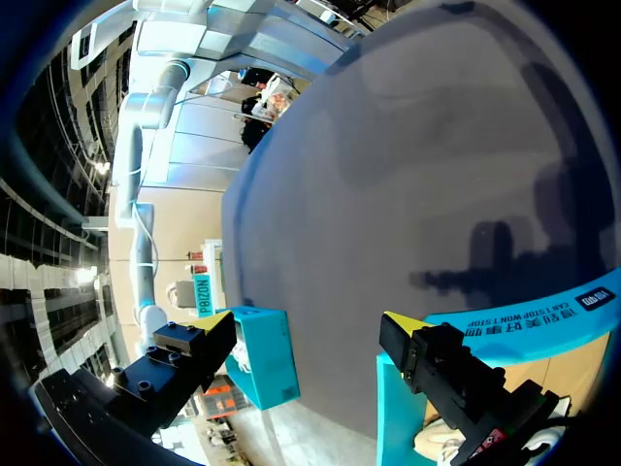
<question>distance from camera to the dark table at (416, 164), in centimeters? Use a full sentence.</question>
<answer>The dark table at (416, 164) is at a depth of 28 centimeters.</answer>
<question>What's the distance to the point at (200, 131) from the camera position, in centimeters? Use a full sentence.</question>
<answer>The camera is separated from the point at (200, 131) by 220 centimeters.</answer>
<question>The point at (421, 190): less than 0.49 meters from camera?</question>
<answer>Yes</answer>
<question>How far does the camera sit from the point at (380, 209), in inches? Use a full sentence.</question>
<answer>The camera is separated from the point at (380, 209) by 13 inches.</answer>
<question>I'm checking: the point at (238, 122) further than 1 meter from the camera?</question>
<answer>Yes</answer>
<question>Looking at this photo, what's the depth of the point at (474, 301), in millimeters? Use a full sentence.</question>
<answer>The distance between the lens and the point at (474, 301) is 202 millimeters.</answer>
